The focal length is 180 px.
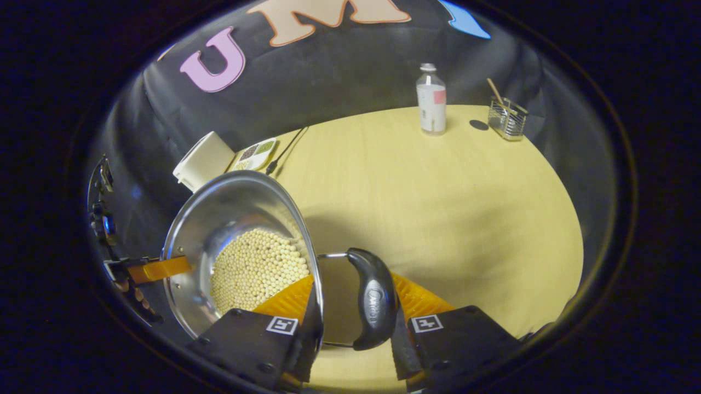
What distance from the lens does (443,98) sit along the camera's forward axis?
0.857 feet

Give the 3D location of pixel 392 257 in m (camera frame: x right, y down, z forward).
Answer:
(0.058, 0.089, 0.229)

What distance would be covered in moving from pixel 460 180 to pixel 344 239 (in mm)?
230

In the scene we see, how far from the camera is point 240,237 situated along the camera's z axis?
21.1cm

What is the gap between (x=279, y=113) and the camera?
0.47m

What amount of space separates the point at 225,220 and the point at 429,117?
1.429 feet

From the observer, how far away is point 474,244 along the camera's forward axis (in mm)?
201

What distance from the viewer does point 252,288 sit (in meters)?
0.16

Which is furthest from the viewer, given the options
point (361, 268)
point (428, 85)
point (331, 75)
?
point (331, 75)

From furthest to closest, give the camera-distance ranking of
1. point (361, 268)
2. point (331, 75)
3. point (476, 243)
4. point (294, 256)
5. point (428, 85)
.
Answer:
point (331, 75)
point (428, 85)
point (476, 243)
point (294, 256)
point (361, 268)

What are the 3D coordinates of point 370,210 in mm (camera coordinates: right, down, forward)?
(32, 18, 286)

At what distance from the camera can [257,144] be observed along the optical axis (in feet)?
1.73

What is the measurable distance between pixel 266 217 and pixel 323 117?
44.5 centimetres

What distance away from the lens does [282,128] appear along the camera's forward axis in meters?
0.53

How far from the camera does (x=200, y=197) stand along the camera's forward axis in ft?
0.58

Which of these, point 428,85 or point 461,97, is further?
point 461,97

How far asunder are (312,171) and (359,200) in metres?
0.15

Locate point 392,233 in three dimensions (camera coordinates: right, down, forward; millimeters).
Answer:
(61, 55, 251)

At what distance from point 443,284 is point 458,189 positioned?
176mm

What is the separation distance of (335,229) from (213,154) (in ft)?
1.78

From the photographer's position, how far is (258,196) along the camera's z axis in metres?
0.17

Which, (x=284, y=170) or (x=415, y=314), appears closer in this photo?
(x=415, y=314)

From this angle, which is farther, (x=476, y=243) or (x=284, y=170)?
(x=284, y=170)
